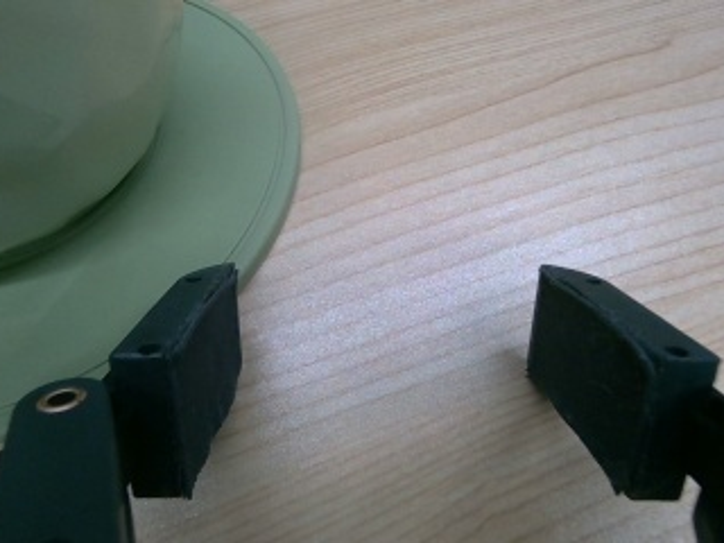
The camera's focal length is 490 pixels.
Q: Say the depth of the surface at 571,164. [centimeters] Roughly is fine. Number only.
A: 20
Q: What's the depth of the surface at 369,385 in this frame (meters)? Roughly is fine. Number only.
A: 0.15
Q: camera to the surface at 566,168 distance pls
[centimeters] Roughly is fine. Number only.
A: 20
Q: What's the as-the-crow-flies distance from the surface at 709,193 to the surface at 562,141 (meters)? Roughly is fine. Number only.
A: 0.06
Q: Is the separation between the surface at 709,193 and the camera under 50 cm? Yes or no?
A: yes
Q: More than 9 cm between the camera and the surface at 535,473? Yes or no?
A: yes
